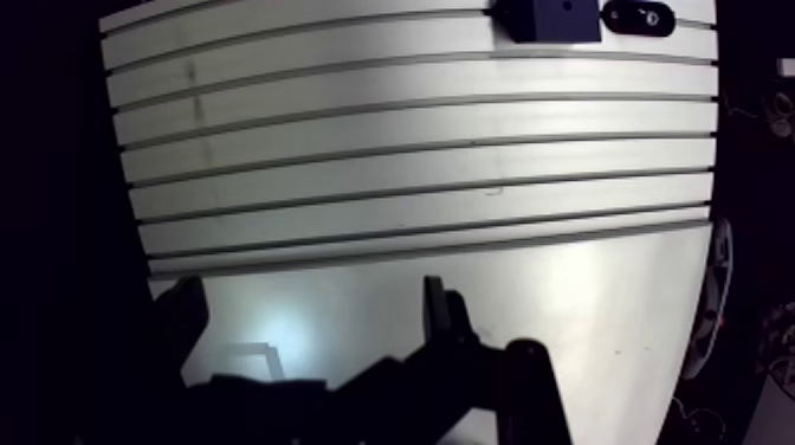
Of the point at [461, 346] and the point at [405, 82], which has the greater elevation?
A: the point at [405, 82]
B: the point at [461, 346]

B: the point at [461, 346]

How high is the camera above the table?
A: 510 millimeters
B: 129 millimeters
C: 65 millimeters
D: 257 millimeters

A: 510 millimeters

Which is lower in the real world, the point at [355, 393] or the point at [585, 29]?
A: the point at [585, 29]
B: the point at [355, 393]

A: the point at [585, 29]

